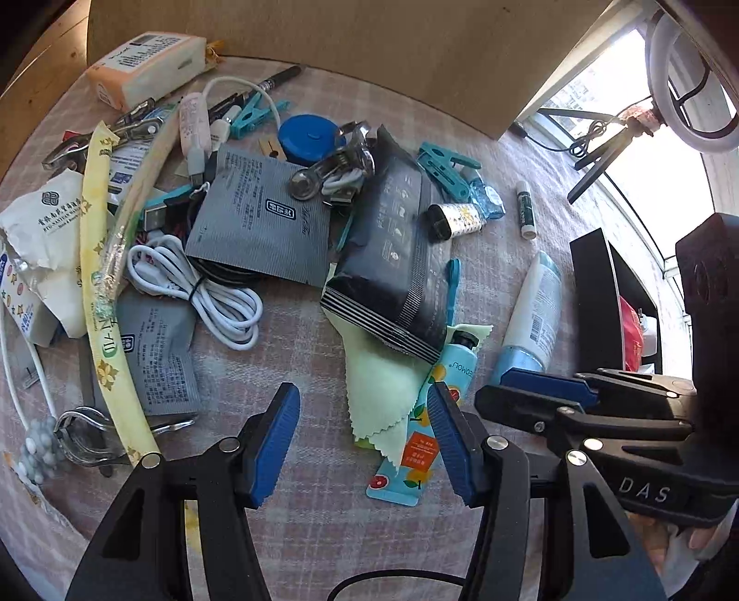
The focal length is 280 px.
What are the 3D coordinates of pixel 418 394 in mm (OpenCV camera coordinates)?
(27, 42, 143)

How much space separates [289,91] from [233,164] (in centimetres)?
13.0

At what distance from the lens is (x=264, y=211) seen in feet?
0.410

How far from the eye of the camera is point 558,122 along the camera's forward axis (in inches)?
13.00

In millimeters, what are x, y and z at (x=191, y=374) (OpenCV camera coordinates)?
(-81, 28, 113)

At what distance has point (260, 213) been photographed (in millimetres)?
123

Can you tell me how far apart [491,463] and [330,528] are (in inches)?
4.39

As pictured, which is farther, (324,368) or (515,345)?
(515,345)

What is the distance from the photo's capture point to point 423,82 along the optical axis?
209mm

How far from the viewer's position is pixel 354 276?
0.107 m

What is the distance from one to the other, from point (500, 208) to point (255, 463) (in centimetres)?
23.7

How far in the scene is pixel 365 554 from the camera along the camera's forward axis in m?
0.128

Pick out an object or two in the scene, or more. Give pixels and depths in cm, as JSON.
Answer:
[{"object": "black ribbed pouch", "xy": [393, 259], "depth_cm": 12.2}]

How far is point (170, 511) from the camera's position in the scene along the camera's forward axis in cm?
5.0

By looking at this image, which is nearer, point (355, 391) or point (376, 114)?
point (355, 391)

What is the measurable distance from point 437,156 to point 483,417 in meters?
0.189

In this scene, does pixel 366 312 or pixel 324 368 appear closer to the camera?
pixel 366 312

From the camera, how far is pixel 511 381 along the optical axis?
5.72 inches
